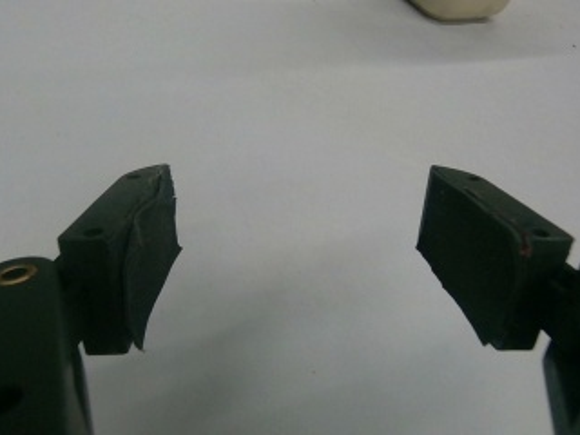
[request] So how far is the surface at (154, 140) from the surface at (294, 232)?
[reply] 74 mm.
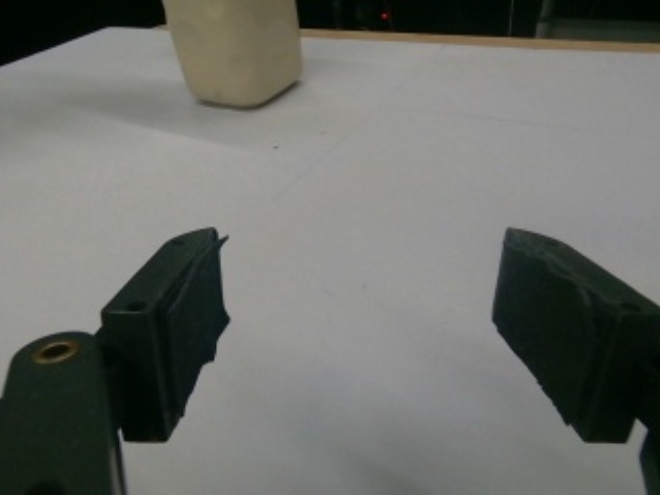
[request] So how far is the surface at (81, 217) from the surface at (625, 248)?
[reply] 276 mm.
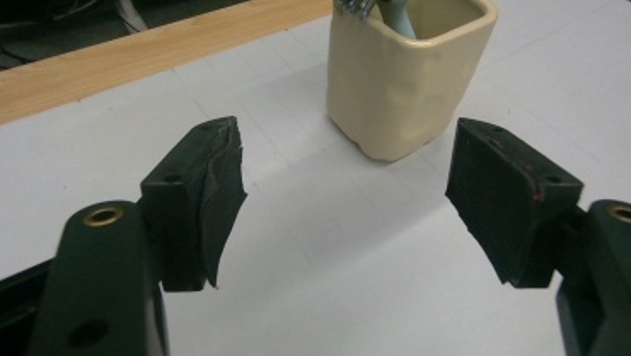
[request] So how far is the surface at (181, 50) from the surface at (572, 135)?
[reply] 377 mm.
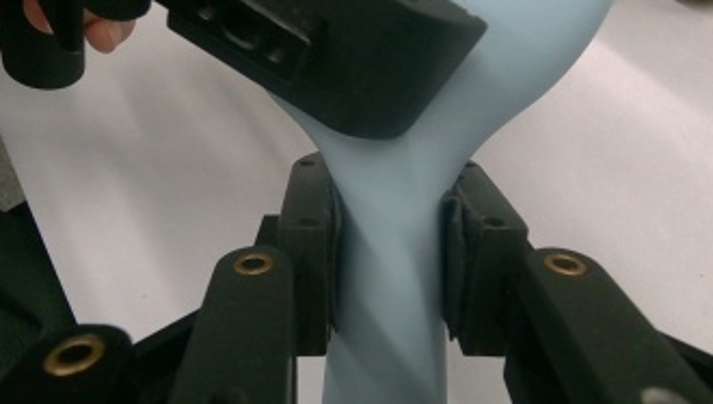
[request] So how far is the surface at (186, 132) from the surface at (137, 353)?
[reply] 160 mm.
